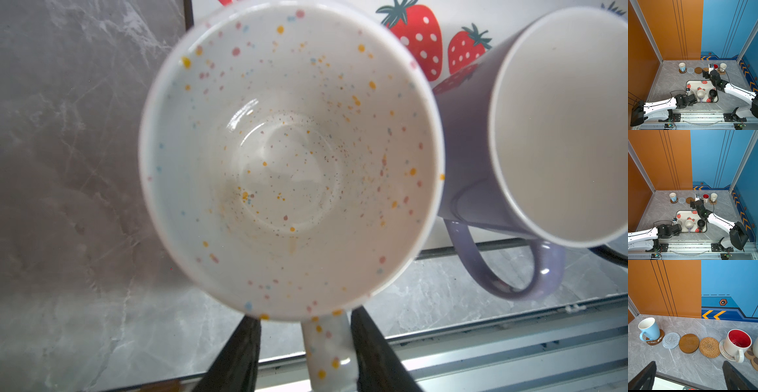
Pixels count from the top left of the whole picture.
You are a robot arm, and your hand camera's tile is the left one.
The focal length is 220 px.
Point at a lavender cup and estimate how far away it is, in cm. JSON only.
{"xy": [557, 125], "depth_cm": 12.2}
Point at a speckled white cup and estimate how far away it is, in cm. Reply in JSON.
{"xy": [289, 162], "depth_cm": 14.4}
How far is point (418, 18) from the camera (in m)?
0.17
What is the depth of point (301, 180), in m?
0.14
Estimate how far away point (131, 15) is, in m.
0.15
